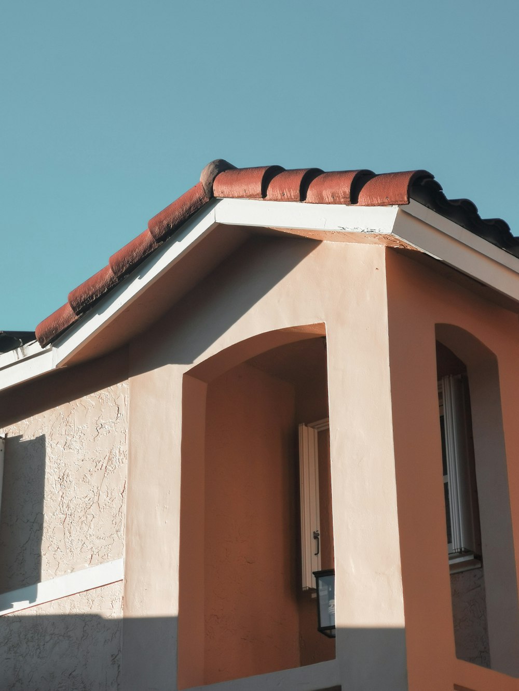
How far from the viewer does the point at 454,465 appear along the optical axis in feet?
22.1

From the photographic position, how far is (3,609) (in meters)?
7.27

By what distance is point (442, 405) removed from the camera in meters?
7.28

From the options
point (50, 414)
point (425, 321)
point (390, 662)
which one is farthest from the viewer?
point (50, 414)

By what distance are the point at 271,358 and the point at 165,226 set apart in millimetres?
1633

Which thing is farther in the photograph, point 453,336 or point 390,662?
point 453,336

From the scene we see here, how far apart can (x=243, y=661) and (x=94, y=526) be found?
1359mm

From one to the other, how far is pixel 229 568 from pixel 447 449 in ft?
5.57

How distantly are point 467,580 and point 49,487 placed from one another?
3.01m

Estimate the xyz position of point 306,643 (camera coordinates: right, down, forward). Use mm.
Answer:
(340, 2138, 7336)

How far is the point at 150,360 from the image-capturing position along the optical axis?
23.4 ft

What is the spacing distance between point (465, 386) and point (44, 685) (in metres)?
3.46

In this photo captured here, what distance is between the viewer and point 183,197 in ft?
21.4

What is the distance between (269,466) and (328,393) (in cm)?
180

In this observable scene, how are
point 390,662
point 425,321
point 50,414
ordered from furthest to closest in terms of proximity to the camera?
1. point 50,414
2. point 425,321
3. point 390,662

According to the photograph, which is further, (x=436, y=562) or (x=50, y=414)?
(x=50, y=414)

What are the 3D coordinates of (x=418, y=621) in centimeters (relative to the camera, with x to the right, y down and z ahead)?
(81, 140, 520)

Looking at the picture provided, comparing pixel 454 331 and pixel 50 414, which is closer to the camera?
pixel 454 331

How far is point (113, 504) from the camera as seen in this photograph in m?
6.96

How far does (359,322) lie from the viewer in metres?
5.93

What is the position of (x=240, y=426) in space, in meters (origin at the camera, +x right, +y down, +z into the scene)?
(-0.14, 0.60, 7.53)

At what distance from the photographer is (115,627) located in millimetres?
6586

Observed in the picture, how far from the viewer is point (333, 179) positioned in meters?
5.79
